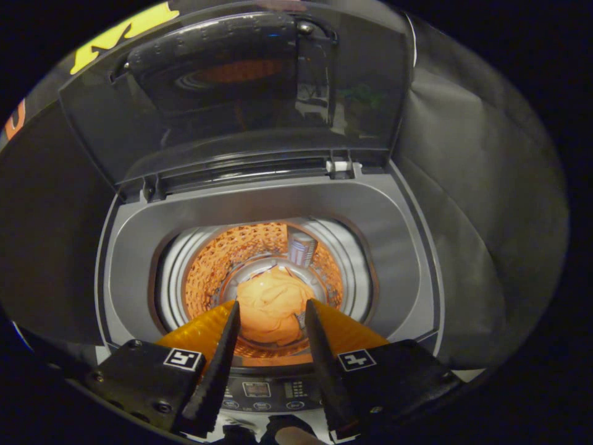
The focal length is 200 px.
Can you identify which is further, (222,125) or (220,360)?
(222,125)

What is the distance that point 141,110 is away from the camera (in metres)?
0.11

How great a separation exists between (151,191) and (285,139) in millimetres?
167

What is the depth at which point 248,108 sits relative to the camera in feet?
0.48

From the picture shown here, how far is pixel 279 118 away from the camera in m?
0.16

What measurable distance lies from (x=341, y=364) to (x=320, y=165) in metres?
0.20

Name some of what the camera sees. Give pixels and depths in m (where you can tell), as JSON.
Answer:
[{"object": "washer", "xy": [272, 209], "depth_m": 0.228}, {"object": "drum", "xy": [222, 259]}]

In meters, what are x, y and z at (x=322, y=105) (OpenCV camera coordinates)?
(0.027, -0.123, 0.153)

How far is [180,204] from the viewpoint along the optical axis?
193mm

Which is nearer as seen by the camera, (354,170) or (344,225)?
(354,170)

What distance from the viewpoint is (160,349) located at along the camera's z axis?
5.6 cm

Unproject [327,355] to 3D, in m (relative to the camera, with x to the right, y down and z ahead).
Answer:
(0.017, 0.075, 0.077)

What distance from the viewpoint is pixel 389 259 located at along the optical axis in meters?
0.20

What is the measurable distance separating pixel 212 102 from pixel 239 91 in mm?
27

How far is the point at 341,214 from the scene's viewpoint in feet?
0.79

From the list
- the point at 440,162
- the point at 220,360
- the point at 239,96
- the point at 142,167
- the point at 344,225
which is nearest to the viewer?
the point at 220,360

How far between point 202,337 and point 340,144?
0.22 metres

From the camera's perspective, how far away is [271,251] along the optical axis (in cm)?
26.0
